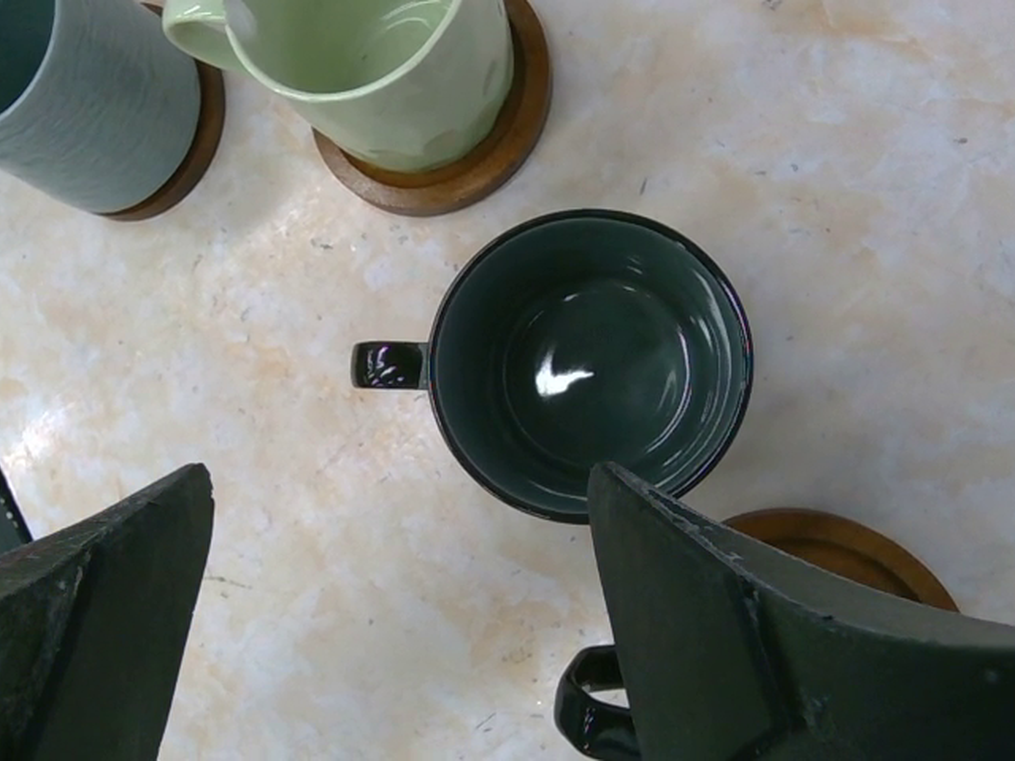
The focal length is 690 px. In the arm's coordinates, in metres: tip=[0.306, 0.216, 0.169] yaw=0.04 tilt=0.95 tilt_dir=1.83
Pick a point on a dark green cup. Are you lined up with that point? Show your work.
Dark green cup: at (589, 362)
Spot straight below the gripper: (456, 463)
Gap right in the image ≈ 0.035 m
Gap up in the image ≈ 0.037 m
Image right, in the arm's axes = (cos(yaw), sin(yaw)) = (cos(0.04), sin(0.04)) = (0.999, 0.040)
Image up, in the arm's axes = (-sin(yaw), cos(yaw)) = (-0.040, 0.999)
Move = gap right × image right + gap up × image up = 0.035 × (0.999, 0.040) + 0.037 × (-0.040, 0.999) = (0.033, 0.038) m
New position = tip + move = (0.306, 0.216) + (0.033, 0.038) = (0.339, 0.254) m
Distance to move = √(0.033² + 0.038²) = 0.050 m
Lined up (within 0.02 m)? 0.050 ≥ 0.02, so no
